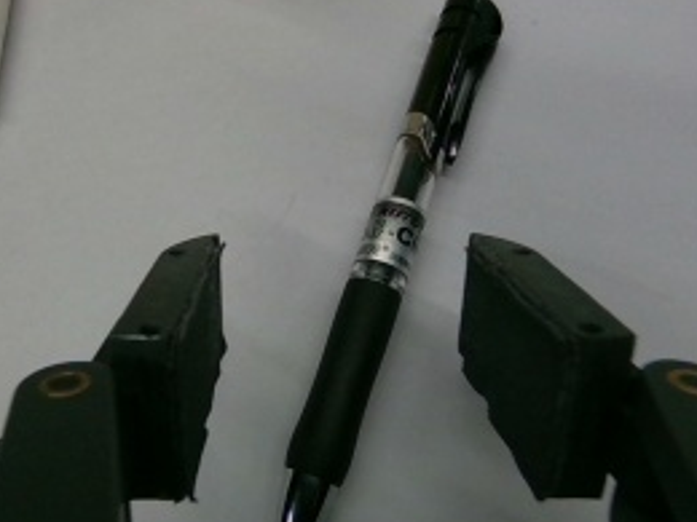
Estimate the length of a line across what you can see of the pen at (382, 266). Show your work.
Real span ≈ 1.0 cm
Opposite edges: (357, 258), (405, 275)
Span in pixels = √((405 − 357)² + (275 − 258)²) = 51 px
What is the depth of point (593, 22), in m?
0.15
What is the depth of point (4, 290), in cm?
13.2
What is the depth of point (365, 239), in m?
0.12
